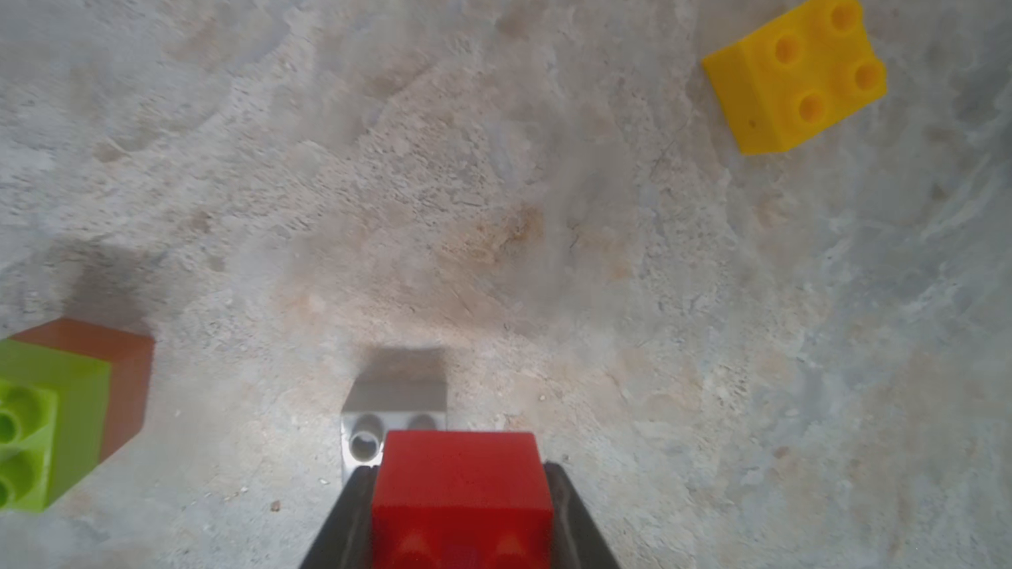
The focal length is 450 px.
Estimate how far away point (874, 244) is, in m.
0.149
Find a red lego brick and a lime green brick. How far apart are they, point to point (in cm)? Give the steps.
Red lego brick: pixel (463, 508), depth ≈ 7.2 cm
Lime green brick: pixel (11, 408), depth ≈ 11.3 cm
Gap across the image ≈ 11.4 cm
Depth gap = 11.3 − 7.2 = 4.1 cm
Distance = √(gap across the image² + depth gap²) = √(11.4² + 4.1²) = 12.1 cm
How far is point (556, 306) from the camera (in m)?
0.150
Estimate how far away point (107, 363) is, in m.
0.132
